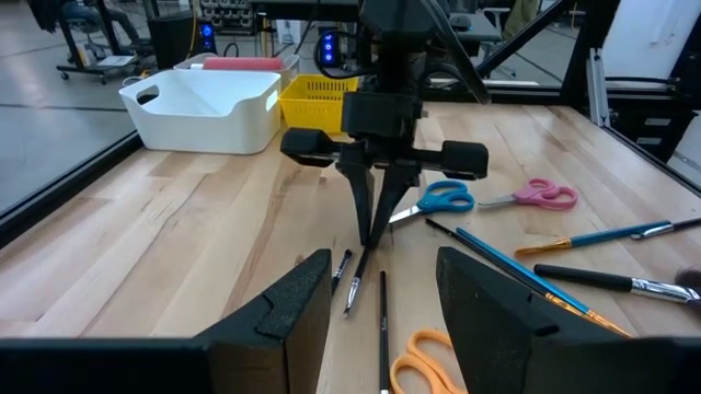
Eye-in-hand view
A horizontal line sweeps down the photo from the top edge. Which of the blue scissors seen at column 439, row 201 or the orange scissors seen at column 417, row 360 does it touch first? the blue scissors
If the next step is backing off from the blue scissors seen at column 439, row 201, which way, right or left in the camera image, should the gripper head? left
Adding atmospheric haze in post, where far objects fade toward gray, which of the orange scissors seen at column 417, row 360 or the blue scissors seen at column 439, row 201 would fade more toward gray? the blue scissors
